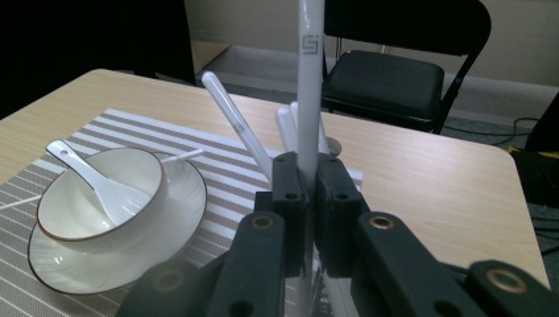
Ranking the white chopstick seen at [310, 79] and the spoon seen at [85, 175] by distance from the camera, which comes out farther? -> The spoon
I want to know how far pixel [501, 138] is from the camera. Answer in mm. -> 1400 millimeters
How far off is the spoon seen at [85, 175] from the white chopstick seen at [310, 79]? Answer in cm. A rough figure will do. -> 31 centimeters
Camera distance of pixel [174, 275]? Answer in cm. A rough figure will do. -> 6 centimeters
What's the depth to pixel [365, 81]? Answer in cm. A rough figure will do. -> 98 centimeters
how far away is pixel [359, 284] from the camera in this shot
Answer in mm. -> 75 millimeters
